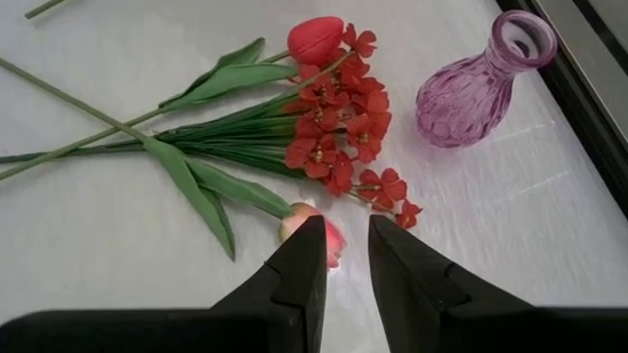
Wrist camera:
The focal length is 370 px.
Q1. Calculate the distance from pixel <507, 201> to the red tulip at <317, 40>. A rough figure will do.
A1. 19 centimetres

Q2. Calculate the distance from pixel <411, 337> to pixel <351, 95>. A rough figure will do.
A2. 22 centimetres

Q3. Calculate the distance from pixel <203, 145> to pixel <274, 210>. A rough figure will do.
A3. 7 centimetres

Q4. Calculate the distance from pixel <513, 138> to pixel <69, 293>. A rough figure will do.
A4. 35 centimetres

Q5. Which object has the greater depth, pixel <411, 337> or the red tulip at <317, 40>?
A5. the red tulip at <317, 40>

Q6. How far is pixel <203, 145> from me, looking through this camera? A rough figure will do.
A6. 26 centimetres

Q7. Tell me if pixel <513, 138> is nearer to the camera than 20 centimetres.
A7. no

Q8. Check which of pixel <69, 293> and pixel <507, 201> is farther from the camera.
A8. pixel <507, 201>

